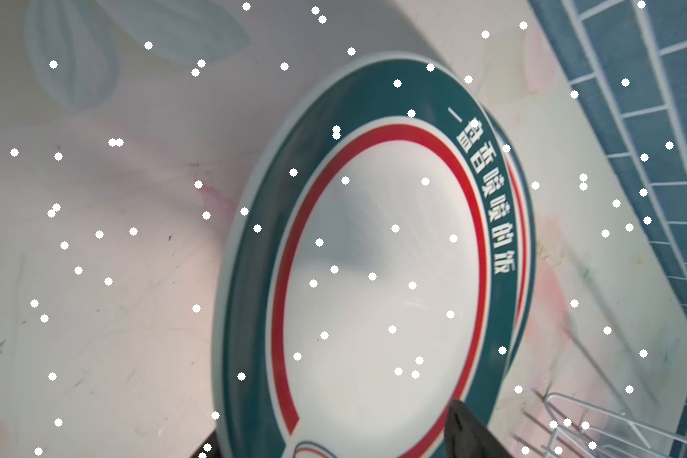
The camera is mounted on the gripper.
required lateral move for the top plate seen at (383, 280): right
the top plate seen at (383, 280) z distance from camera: 6.1 inches
